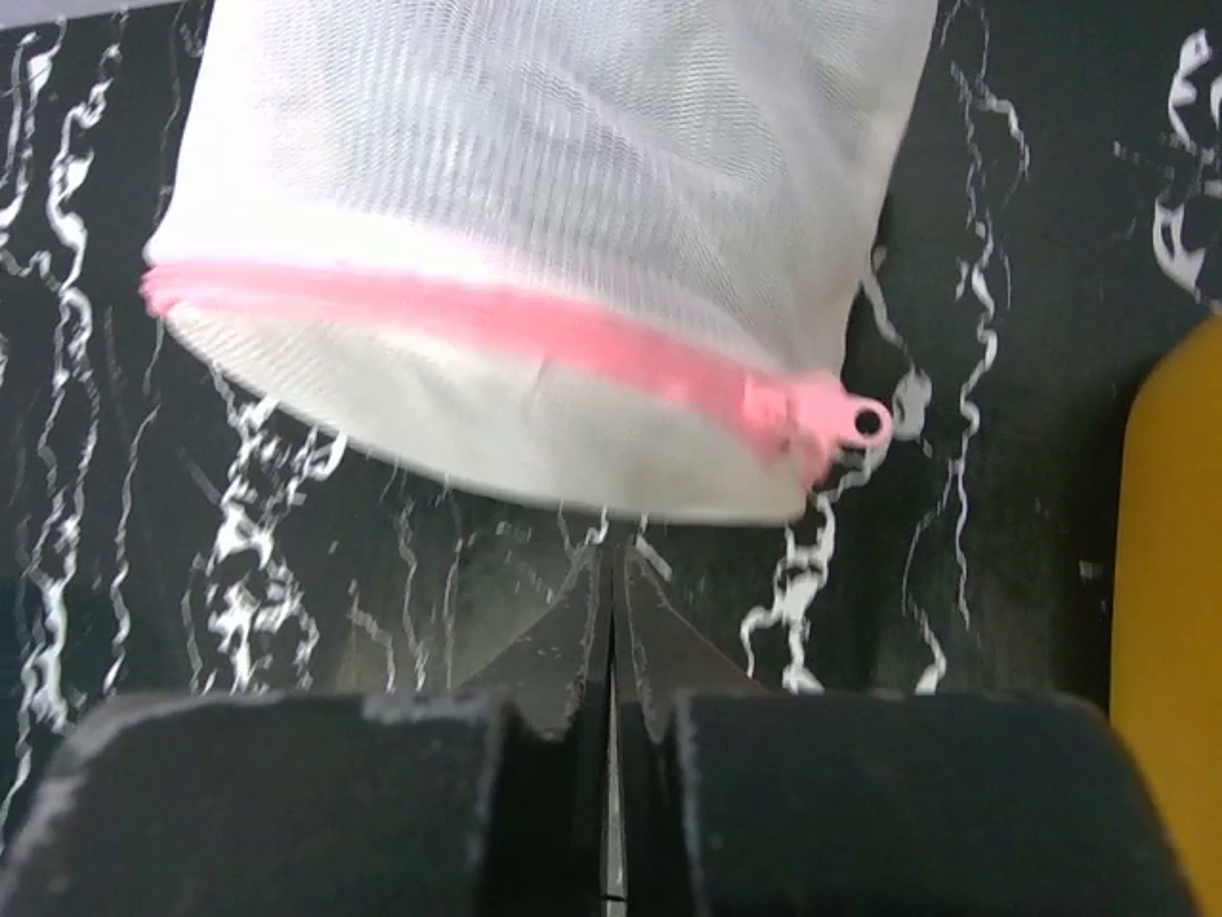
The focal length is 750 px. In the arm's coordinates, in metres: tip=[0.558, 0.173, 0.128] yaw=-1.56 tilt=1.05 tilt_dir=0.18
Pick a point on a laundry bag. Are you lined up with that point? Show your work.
Laundry bag: at (531, 247)
Spot straight below the gripper: (704, 572)
Offset right in the picture: about 0.001 m
Offset up in the picture: about 0.047 m
Picture right, in the arm's axes = (cos(yaw), sin(yaw)) = (cos(-1.56), sin(-1.56)) = (0.011, -1.000)
Picture up, in the arm's axes = (-sin(yaw), cos(yaw)) = (1.000, 0.011)
Move = offset right * picture right + offset up * picture up = 0.001 * (0.011, -1.000) + 0.047 * (1.000, 0.011) = (0.047, 0.000) m
New position = tip + move = (0.558, 0.173) + (0.047, 0.000) = (0.605, 0.173) m
Distance to move = sqrt(0.047^2 + 0.000^2) = 0.047 m
Lined up (within 0.02 m)? 0.047 >= 0.02, so no
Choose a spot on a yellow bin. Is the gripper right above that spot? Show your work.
Yellow bin: at (1169, 553)
Spot straight below the gripper: (704, 572)
Offset right in the picture: about 0.116 m
Offset up in the picture: about 0.002 m
Picture right, in the arm's axes = (cos(yaw), sin(yaw)) = (cos(-1.56), sin(-1.56)) = (0.011, -1.000)
Picture up, in the arm's axes = (-sin(yaw), cos(yaw)) = (1.000, 0.011)
Move = offset right * picture right + offset up * picture up = 0.116 * (0.011, -1.000) + 0.002 * (1.000, 0.011) = (0.003, -0.116) m
New position = tip + move = (0.558, 0.173) + (0.003, -0.116) = (0.561, 0.057) m
Distance to move = sqrt(0.003^2 + (-0.116)^2) = 0.116 m
Lined up (within 0.02 m)? 0.116 >= 0.02, so no
